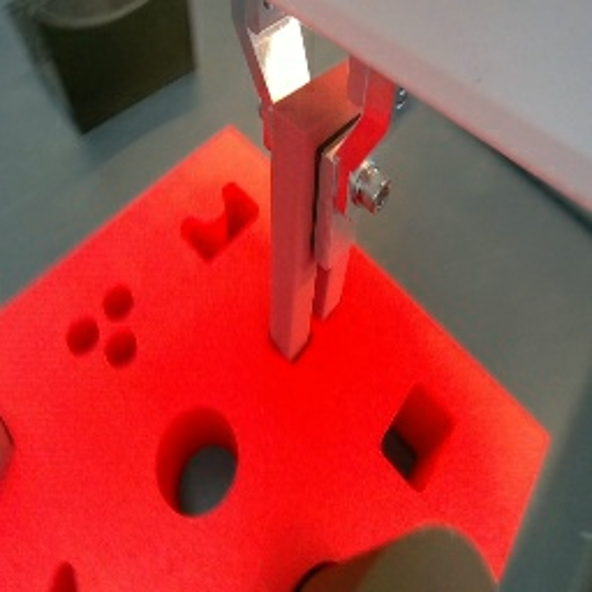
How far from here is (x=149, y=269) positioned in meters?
0.20

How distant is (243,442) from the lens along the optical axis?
16.1 centimetres

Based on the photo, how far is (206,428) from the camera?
7.18 inches

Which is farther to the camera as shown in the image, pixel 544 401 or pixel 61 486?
pixel 544 401

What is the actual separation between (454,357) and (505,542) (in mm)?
65

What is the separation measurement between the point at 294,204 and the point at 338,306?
0.08 m

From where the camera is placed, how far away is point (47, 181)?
280 millimetres

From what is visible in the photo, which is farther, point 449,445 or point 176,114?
point 176,114

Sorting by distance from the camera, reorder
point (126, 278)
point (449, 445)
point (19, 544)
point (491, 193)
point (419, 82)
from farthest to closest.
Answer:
point (491, 193) > point (126, 278) > point (449, 445) > point (19, 544) > point (419, 82)

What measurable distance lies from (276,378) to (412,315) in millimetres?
78

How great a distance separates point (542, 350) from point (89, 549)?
0.28 meters

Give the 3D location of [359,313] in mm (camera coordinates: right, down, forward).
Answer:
(37, 6, 193)

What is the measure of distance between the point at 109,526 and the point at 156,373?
0.05 meters

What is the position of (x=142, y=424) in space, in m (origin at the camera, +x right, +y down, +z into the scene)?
(-0.066, 0.042, 0.161)

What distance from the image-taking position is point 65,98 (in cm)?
28.4

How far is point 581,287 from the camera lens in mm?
274

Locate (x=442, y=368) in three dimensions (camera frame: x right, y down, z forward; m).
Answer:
(0.078, 0.027, 0.183)

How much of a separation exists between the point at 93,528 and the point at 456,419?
16.3 cm

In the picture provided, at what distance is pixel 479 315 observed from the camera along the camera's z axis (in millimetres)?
258

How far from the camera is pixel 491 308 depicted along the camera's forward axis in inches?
10.26

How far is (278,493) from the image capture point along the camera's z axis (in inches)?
6.06

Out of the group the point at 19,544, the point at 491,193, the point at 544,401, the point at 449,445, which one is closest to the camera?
the point at 19,544

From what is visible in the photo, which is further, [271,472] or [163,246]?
[163,246]
